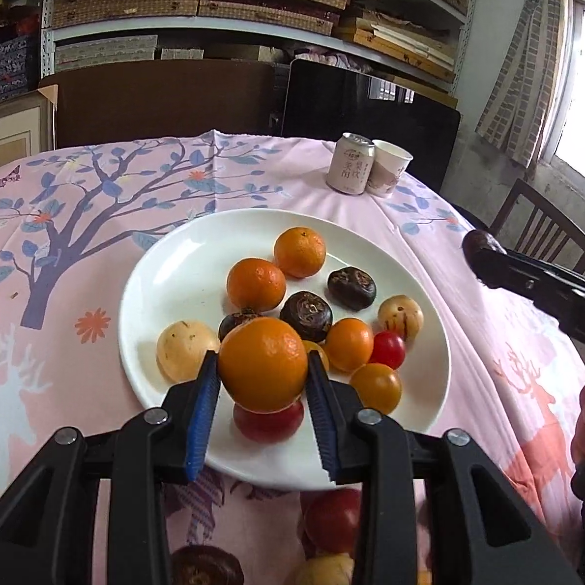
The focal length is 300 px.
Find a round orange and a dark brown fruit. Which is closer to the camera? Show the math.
Round orange: at (261, 355), depth ≈ 10.2 cm
Dark brown fruit: at (351, 286), depth ≈ 25.2 cm
Depths: 10.2 < 25.2
Closer: round orange
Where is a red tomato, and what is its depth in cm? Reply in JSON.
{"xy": [277, 426], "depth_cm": 14.9}
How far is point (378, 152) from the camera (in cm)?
42.4
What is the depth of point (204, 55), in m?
0.945
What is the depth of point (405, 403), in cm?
19.3
